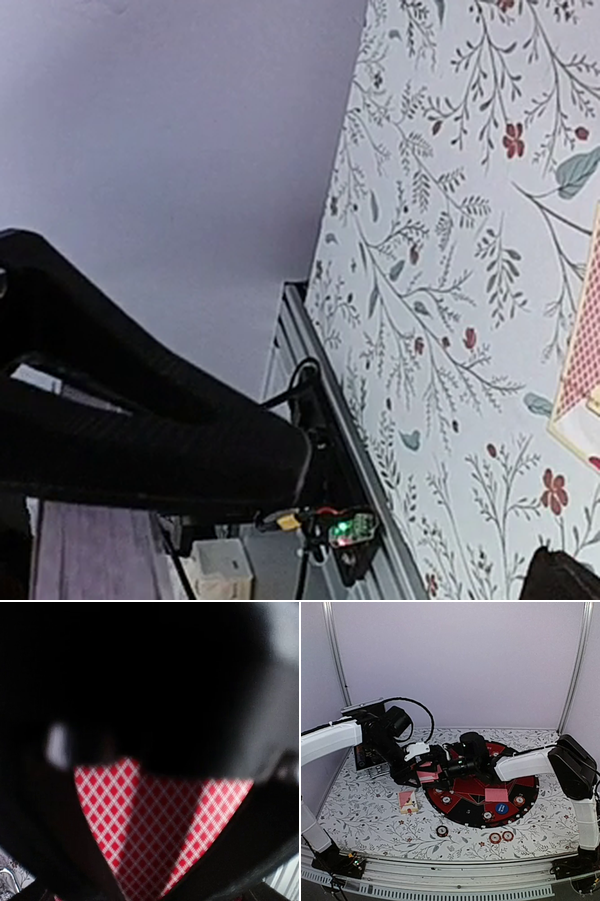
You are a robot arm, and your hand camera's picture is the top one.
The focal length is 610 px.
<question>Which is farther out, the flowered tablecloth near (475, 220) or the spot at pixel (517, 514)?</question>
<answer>The flowered tablecloth near (475, 220)</answer>
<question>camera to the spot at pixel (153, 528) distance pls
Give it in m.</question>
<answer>0.076 meters</answer>
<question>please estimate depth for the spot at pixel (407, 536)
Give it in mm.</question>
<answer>370 millimeters</answer>
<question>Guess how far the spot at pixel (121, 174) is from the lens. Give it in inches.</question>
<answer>21.7 inches</answer>
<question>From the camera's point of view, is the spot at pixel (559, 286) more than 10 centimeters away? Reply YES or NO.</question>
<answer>YES</answer>
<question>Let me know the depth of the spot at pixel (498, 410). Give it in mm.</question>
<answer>288 millimeters</answer>
